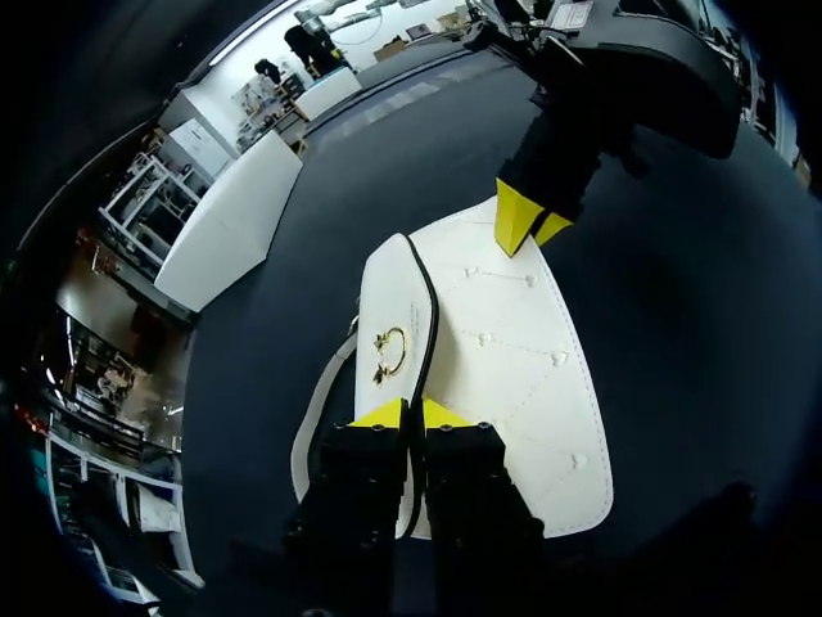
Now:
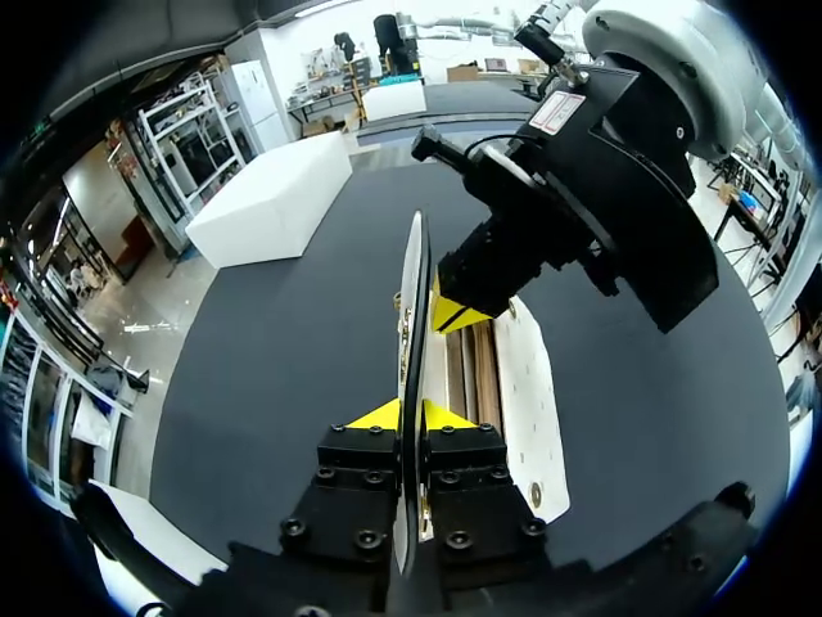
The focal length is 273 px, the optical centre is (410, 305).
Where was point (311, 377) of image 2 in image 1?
[295, 384]
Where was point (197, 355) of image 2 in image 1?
[195, 405]
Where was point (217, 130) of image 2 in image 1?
[181, 196]
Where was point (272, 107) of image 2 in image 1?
[225, 154]
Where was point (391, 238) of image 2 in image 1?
[351, 197]
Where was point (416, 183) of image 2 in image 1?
[366, 141]
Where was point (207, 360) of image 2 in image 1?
[203, 407]
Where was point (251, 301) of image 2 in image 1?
[229, 327]
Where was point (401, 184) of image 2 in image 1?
[351, 149]
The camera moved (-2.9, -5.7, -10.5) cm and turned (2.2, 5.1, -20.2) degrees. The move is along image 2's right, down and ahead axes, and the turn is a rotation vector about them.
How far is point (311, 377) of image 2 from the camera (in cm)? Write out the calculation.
Match in image 1: (295, 384)
Lens distortion: too large to triangulate
Depth ~ 34.8 cm
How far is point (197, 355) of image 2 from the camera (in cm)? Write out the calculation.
Match in image 1: (195, 405)
Lens distortion: too large to triangulate
Depth ~ 41.0 cm
